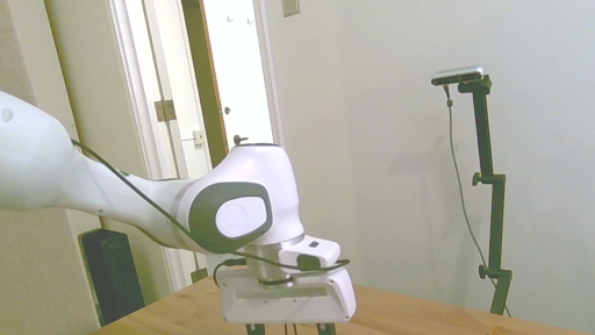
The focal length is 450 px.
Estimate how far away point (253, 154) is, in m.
0.575
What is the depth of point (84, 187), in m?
0.524
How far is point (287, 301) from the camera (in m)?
0.634
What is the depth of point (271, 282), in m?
0.619
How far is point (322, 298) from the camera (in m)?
0.616
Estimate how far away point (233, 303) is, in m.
0.664
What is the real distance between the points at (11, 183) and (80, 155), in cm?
12.5
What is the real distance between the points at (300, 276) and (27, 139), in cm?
34.9
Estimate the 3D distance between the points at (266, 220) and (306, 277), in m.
0.101
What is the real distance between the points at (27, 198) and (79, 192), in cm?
11.0
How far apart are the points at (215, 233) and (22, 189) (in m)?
0.194
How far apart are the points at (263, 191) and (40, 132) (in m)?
0.245
